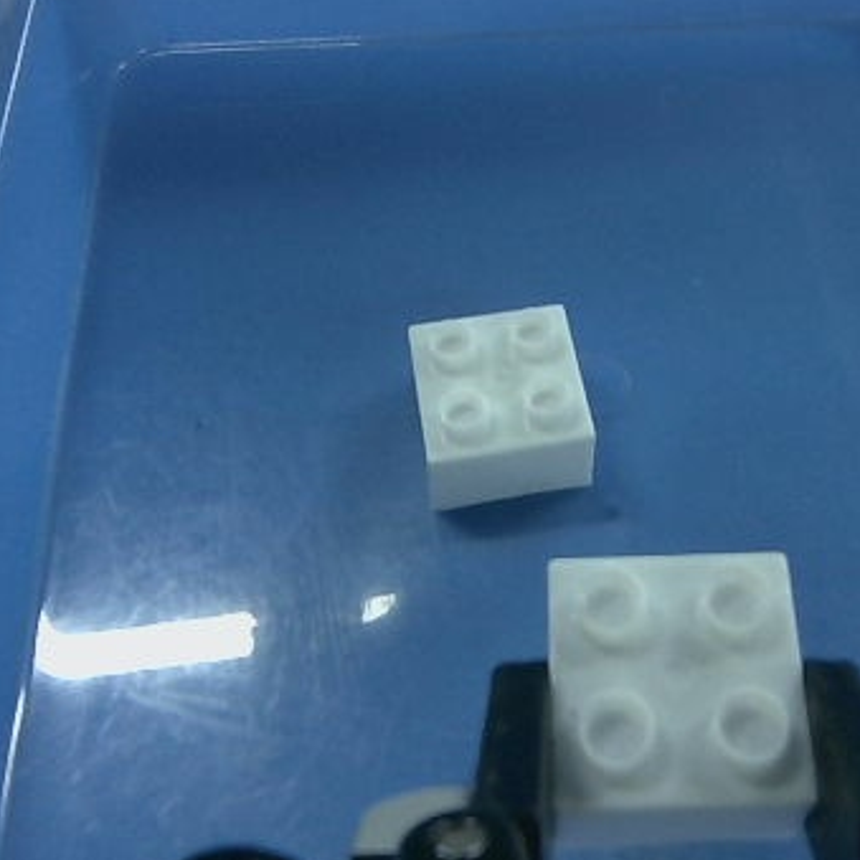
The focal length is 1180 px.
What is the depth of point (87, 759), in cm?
19.9
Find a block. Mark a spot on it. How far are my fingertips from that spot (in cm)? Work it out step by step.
Where the fingertips would meet: pixel (675, 734), depth ≈ 16.0 cm
Block: pixel (508, 424), depth ≈ 22.1 cm
Ahead = object depth − fingertip depth = 22.1 − 16.0 = 6.1 cm
Right of the fingertips ≈ -2.7 cm
Down from the fingertips ≈ -3.6 cm
Total distance = √(ahead² + right² + down²) = √(6.1² + (-2.7)² + (-3.6)²) = 7.6 cm
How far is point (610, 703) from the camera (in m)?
0.143
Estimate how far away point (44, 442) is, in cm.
23.3
